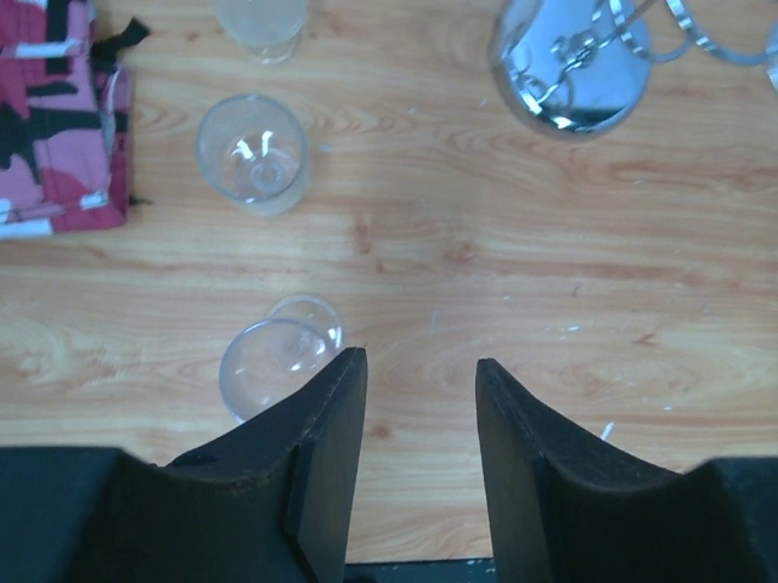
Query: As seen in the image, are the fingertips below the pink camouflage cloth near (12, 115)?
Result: yes
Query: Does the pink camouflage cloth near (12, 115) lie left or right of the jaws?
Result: left
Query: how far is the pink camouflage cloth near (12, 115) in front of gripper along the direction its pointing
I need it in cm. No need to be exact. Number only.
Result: 24
